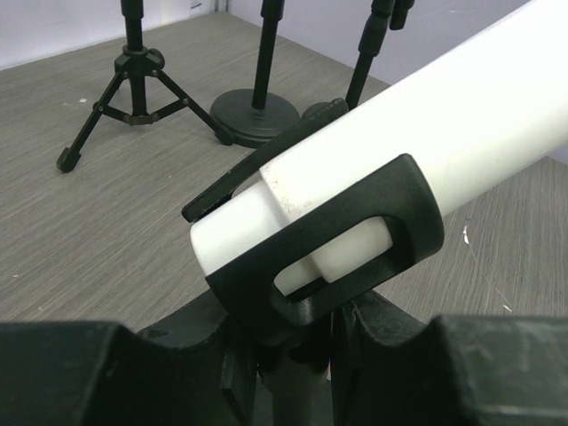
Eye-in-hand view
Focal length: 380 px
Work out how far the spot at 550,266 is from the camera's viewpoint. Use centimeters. The spot at 550,266 sits about 39.3 centimeters away.
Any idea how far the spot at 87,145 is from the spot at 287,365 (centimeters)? roughly 36.9 centimeters
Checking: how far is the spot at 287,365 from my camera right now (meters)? 0.104 meters, roughly.
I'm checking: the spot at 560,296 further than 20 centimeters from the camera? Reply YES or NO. YES
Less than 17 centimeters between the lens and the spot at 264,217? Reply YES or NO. YES
